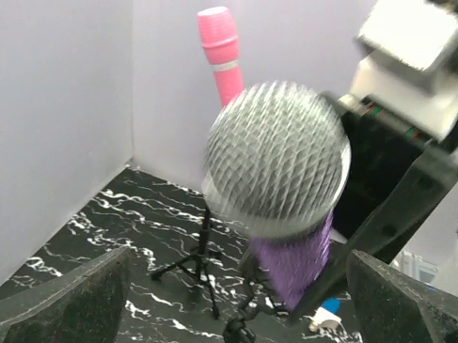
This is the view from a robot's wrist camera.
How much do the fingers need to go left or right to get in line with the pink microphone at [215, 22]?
left 3.3 cm
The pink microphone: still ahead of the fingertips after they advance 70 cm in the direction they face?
no
